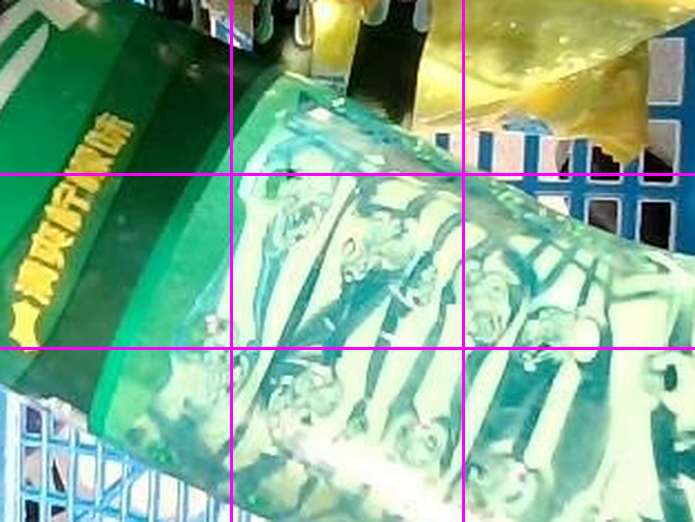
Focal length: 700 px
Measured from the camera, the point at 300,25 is 0.125 m away.
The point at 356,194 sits 0.092 m from the camera.
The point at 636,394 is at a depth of 0.095 m.
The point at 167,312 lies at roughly 0.087 m from the camera.
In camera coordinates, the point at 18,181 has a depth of 0.083 m.
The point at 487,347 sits 0.092 m from the camera.
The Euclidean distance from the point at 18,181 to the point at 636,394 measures 0.079 m.
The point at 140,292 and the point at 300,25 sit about 0.063 m from each other.
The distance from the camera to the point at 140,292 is 0.086 m.
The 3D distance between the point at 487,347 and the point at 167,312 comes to 0.039 m.
